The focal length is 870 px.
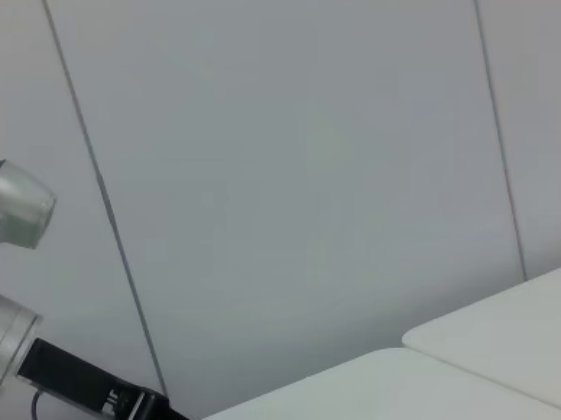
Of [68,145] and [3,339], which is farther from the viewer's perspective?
[68,145]

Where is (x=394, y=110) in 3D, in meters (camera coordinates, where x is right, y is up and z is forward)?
(0.109, 0.096, 0.864)

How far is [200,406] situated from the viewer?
84.7 centimetres

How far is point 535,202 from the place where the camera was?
0.934m

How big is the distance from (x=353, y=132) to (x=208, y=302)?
215mm

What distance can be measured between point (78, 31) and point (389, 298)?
0.400 meters

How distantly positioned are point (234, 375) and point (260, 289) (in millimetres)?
91

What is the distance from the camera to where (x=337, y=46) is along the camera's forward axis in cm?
83.5

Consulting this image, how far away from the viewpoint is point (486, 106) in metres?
0.896

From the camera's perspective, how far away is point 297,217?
848 millimetres

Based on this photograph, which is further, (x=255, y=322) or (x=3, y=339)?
(x=255, y=322)

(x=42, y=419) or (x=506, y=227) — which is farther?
(x=506, y=227)

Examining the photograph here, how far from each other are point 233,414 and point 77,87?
31.9 cm

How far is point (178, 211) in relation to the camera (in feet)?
2.650

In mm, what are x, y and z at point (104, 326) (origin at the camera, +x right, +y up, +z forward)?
(-163, -109, 801)

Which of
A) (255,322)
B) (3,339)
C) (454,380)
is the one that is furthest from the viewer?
(255,322)

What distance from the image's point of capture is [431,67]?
870 millimetres

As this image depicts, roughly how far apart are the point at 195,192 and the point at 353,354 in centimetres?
23.8

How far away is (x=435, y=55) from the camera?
2.852ft

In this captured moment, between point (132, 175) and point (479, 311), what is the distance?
35.9 cm

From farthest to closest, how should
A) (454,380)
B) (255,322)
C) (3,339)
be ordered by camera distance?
(255,322) > (454,380) > (3,339)

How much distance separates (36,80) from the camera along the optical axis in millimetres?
748

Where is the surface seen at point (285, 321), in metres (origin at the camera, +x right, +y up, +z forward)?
(0.005, -0.110, 0.862)
